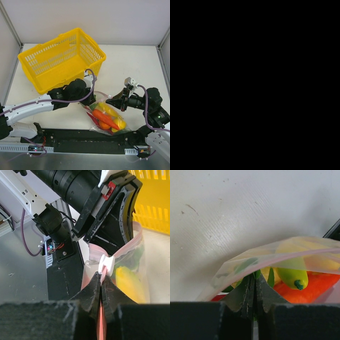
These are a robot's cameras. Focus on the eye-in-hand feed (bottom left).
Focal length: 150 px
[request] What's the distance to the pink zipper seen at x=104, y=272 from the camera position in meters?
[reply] 0.131 m
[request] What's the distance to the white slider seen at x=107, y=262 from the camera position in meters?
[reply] 0.134 m
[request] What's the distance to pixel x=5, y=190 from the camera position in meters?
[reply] 0.724 m
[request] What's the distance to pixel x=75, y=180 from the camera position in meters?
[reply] 0.188 m
